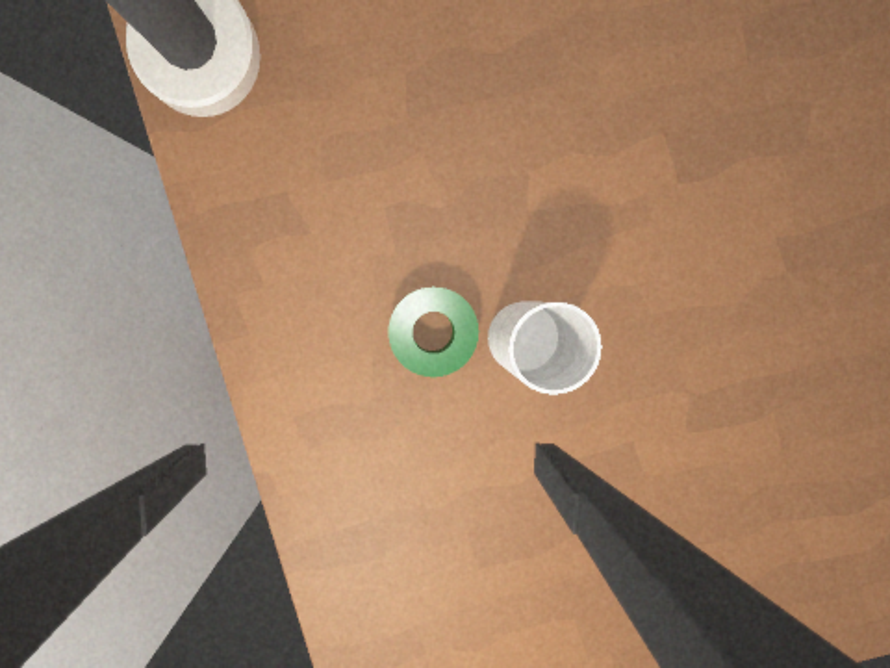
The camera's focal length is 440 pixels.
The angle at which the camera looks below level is 83 degrees.
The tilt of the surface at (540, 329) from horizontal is 0 degrees.
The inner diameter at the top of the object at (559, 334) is 2.1 inches.
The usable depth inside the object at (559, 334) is 2.7 inches.
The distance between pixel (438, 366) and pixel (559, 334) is 3.9 inches.
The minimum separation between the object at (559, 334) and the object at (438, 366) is 0.4 inches.
